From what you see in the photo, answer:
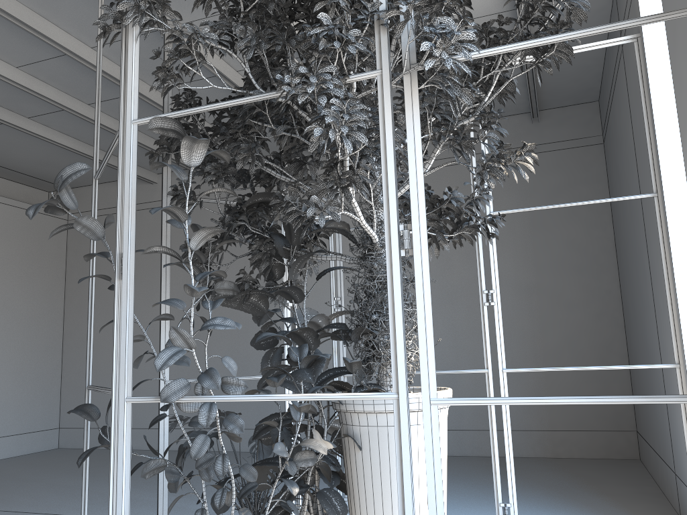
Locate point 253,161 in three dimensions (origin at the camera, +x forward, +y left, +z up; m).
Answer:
(2.75, 0.42, 0.44)

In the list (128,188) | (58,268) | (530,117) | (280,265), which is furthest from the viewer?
(58,268)

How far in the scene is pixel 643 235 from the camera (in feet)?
16.1

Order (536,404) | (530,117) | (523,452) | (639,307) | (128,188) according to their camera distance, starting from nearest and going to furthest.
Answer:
(536,404) < (128,188) < (639,307) < (523,452) < (530,117)

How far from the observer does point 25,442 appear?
9013 millimetres

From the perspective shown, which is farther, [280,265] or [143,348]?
[143,348]

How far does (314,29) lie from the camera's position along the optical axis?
2021mm

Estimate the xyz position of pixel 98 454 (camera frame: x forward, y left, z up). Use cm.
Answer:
(868, 358, -288)

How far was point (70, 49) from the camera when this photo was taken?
5520 mm

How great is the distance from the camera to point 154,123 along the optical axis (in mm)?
2228

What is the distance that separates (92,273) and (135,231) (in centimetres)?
88

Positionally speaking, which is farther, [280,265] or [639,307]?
[639,307]

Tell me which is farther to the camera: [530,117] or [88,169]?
[530,117]

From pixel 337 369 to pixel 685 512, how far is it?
9.84 feet

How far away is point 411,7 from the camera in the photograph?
77.5 inches

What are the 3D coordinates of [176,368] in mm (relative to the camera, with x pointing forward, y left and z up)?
(9030, 2541, -1685)

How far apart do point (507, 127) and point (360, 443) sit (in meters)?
6.11

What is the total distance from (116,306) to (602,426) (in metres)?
6.27

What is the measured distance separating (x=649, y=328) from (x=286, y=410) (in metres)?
3.28

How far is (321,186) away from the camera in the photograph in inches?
95.3

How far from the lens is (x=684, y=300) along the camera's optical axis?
3727mm

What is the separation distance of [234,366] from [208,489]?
429cm

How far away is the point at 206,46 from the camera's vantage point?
97.6 inches
